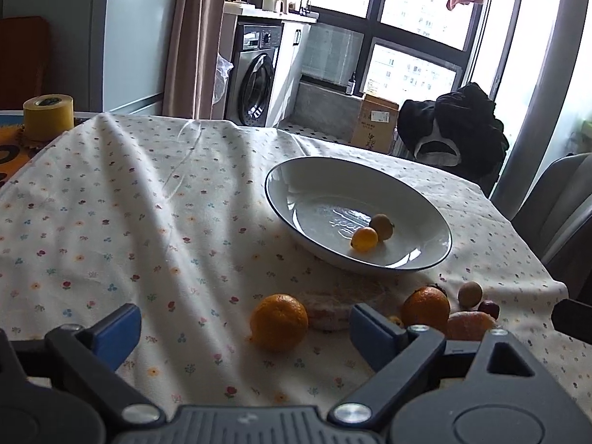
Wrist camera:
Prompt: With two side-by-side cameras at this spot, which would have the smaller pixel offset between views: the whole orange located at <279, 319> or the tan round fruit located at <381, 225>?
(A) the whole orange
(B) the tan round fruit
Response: B

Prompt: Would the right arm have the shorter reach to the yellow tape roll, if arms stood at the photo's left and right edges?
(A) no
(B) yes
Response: A

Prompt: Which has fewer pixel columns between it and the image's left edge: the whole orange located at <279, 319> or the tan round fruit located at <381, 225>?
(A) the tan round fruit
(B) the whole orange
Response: B

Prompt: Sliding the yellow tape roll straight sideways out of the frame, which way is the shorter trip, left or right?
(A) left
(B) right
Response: A

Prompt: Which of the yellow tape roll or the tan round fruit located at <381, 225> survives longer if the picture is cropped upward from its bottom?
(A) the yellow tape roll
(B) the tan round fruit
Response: A

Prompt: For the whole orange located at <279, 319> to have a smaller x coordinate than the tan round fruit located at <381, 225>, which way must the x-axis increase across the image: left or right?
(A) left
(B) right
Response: B

